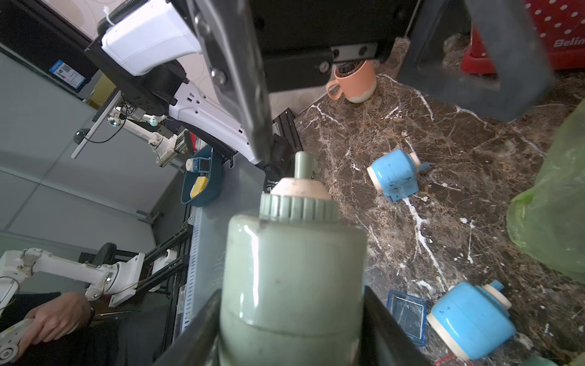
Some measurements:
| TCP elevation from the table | 31.9 cm. |
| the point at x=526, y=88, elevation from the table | 32.5 cm. |
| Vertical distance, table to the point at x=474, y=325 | 8.4 cm. |
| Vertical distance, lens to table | 40.9 cm. |
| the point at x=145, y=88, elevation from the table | 37.3 cm. |
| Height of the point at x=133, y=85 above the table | 38.6 cm. |
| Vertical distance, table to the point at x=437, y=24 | 32.8 cm. |
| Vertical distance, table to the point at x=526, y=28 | 33.5 cm. |
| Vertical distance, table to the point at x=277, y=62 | 36.0 cm. |
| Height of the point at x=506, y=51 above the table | 33.1 cm. |
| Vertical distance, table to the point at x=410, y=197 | 0.0 cm. |
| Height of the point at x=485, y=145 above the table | 0.0 cm. |
